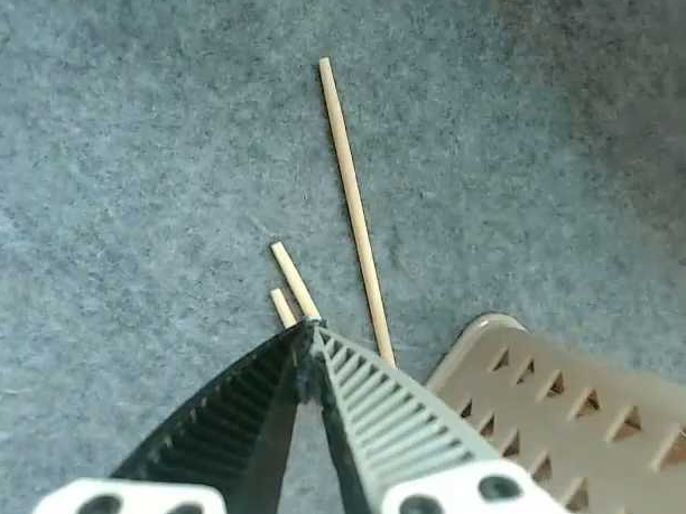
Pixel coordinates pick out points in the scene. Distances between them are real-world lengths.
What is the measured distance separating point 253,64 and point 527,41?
0.124 metres

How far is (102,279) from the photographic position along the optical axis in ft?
0.617

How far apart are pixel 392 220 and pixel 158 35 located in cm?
11.5

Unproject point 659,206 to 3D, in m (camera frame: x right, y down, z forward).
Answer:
(0.160, -0.025, 0.258)

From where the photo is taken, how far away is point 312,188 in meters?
0.207

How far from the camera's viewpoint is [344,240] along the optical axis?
21.3 cm

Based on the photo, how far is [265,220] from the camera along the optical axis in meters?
0.203

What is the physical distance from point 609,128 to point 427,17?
104mm

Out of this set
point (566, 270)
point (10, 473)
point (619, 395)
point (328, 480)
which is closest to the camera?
point (619, 395)

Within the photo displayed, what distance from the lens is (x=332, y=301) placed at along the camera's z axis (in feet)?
0.702

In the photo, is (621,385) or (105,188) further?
(105,188)

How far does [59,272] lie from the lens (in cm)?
18.4

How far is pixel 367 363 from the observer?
0.113 metres

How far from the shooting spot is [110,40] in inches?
7.20

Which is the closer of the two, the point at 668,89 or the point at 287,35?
the point at 287,35

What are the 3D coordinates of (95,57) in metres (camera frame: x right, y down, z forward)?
(-0.089, -0.071, 0.182)

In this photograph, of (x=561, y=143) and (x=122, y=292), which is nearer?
(x=122, y=292)

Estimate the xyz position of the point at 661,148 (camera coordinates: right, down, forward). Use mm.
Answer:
(159, -54, 256)

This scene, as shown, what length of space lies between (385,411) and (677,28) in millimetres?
266

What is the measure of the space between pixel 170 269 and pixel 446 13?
15.7 cm

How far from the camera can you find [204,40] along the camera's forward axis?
19.2 cm

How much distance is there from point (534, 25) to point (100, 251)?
8.19 inches

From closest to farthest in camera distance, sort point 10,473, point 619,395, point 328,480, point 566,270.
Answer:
point 619,395 → point 10,473 → point 328,480 → point 566,270
